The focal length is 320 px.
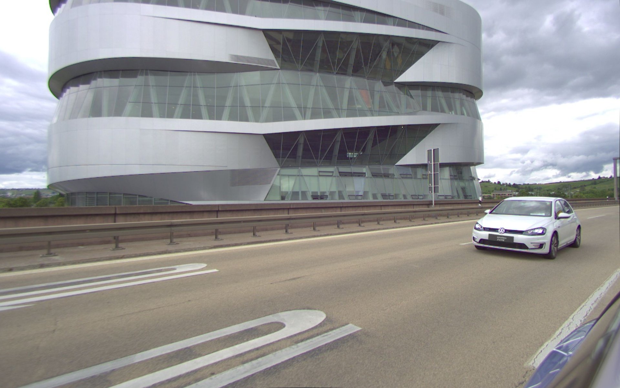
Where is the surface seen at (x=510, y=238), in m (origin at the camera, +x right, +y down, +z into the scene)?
(4.97, 1.13, 7.81)

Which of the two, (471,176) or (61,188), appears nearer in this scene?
(61,188)

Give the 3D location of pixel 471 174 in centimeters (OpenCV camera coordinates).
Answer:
(3174, -301, 6143)

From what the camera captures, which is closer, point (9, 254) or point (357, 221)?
point (9, 254)

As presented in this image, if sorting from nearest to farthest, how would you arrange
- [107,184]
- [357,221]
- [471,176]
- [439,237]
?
[439,237], [357,221], [107,184], [471,176]

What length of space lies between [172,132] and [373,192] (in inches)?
1204

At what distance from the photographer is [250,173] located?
44.6 m

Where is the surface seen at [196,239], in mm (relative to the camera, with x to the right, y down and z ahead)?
(-3273, 1403, 9615)

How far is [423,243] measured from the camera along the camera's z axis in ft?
31.1

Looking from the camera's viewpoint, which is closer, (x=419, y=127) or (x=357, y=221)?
(x=357, y=221)

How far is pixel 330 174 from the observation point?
49423 millimetres

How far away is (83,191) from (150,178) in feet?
34.3

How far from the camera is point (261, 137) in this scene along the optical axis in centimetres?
4431

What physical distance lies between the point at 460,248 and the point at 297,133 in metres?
38.9

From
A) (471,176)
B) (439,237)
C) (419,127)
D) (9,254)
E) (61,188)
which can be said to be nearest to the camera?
(9,254)

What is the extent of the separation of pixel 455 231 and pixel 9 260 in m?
13.3

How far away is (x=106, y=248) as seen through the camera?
7.95m

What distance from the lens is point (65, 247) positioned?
7.96m

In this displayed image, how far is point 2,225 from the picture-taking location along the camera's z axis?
739 centimetres

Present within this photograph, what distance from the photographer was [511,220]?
796 cm

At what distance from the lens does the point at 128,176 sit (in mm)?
40372

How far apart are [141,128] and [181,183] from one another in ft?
26.4

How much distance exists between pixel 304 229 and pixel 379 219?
5.55 m
